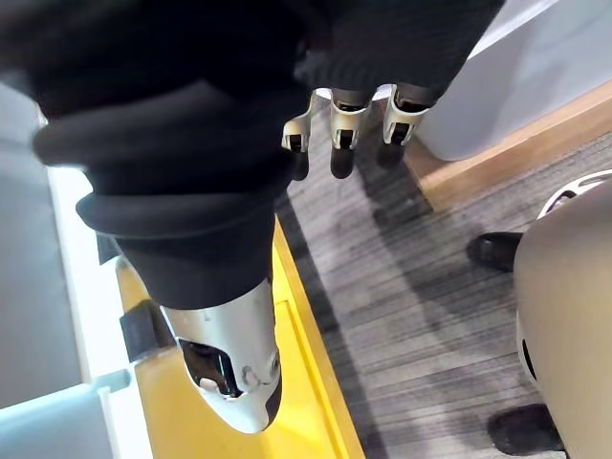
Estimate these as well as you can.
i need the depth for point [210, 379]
Looks like 6.4 cm.

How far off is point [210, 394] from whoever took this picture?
Looks like 6.6 cm.

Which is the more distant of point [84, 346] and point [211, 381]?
Point [84, 346] is further away.

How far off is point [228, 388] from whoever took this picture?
I'd estimate 6.4 cm.

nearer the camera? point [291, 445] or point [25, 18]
Closer: point [25, 18]

